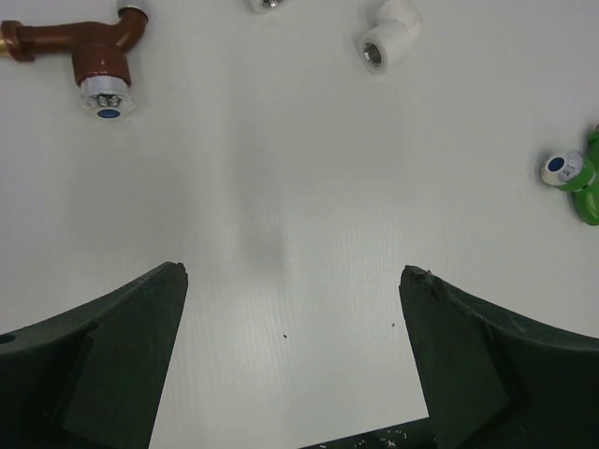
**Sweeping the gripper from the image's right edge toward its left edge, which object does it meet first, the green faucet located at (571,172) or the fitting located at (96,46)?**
the green faucet

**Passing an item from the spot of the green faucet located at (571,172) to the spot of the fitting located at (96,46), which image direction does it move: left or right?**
left

